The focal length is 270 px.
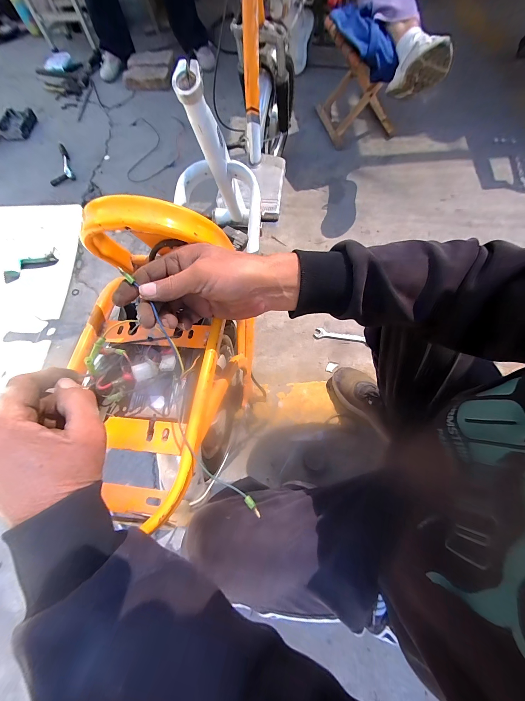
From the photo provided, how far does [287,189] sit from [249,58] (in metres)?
0.453

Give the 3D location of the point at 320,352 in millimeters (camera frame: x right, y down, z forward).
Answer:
(182, 8, 849)

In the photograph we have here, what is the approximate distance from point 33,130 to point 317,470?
74.30 inches

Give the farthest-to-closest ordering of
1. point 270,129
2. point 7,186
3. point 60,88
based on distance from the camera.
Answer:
point 60,88 > point 7,186 > point 270,129

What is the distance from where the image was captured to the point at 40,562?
18.1 cm

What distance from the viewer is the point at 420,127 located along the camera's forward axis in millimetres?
1173

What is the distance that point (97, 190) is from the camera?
1.144 m

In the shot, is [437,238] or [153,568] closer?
[153,568]

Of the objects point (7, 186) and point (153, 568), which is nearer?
point (153, 568)

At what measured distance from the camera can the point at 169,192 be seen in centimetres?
113.1

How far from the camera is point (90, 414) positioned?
0.207 meters

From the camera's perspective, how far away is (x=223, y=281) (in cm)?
24.6

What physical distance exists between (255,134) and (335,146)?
0.549 metres

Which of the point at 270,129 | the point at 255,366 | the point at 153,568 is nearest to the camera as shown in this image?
the point at 153,568

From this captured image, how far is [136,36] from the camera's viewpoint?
1613 millimetres

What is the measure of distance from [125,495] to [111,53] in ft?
6.767

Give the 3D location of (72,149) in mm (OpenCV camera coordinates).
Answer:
(-843, -894, 1200)

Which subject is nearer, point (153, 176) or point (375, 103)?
point (375, 103)

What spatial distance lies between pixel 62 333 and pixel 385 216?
121.8 cm

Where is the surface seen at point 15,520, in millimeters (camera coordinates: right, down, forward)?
(-168, 116, 184)

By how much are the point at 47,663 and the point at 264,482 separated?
603 millimetres

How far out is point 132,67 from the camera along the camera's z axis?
1.335m

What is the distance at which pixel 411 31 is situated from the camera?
0.778 m
